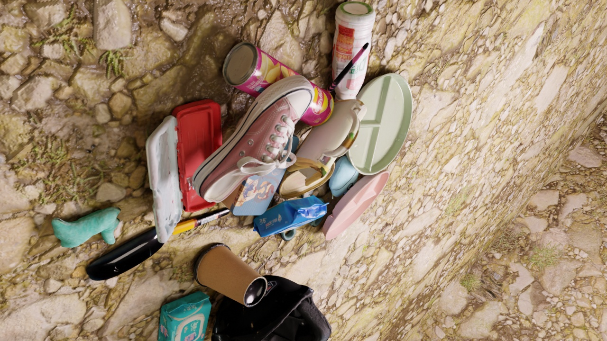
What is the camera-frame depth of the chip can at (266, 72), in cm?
71.1
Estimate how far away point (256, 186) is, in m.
0.75
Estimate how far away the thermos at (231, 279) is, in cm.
84.2
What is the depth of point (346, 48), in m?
0.76
